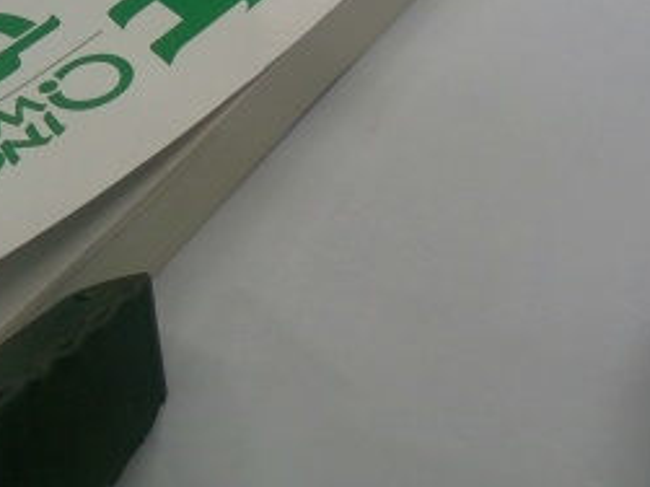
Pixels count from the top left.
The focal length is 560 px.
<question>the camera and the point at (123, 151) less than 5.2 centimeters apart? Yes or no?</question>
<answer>no</answer>
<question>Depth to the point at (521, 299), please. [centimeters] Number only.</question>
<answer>10.3</answer>
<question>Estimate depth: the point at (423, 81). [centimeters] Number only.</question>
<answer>13.1</answer>
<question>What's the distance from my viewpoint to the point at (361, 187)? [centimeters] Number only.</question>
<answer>11.9</answer>
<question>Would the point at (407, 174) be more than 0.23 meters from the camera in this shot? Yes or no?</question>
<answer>no</answer>
